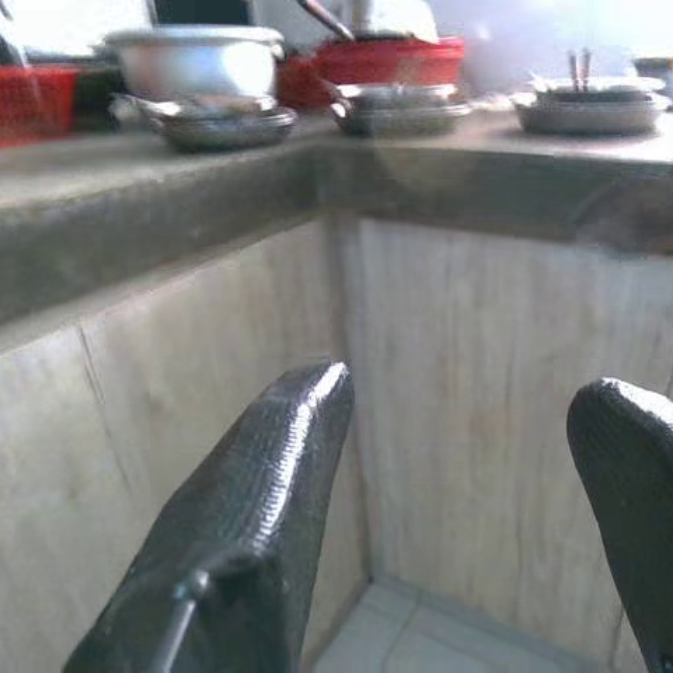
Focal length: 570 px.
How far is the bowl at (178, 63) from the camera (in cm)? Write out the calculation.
Real size ≈ 20.8 cm
Edge pixels: (121, 63), (275, 63)
Apparent size = 275 − 121 = 154 px
Depth = focal length × real size / apparent size = 570 × 20.8 / 154 = 77.0 cm
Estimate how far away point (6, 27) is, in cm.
70.9
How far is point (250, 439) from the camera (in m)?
0.071
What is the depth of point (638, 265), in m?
0.569
